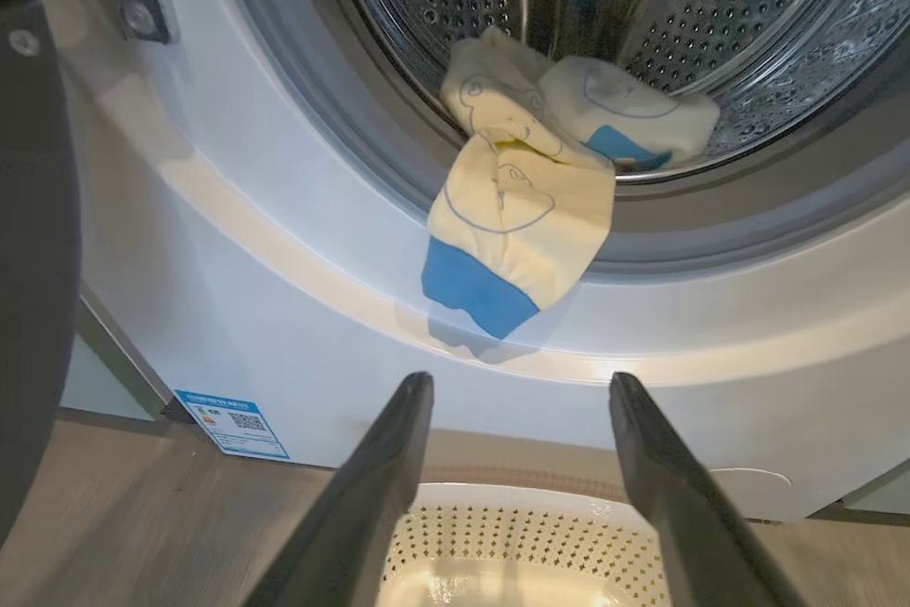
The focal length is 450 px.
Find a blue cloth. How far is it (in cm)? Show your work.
Pixel: (462, 283)
Edge pixels: (426, 262), (524, 321)
Span in the image = √((524 − 426)² + (321 − 262)²) = 114 px
Real span ≈ 6.1 cm
Distance = focal length × real span / span in the image = 450 × 6.1 / 114 = 24.1 cm
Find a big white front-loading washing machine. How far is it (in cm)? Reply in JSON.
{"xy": [846, 277], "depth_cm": 24.2}
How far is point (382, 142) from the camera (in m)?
0.21
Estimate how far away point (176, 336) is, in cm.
30.3
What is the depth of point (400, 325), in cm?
28.4
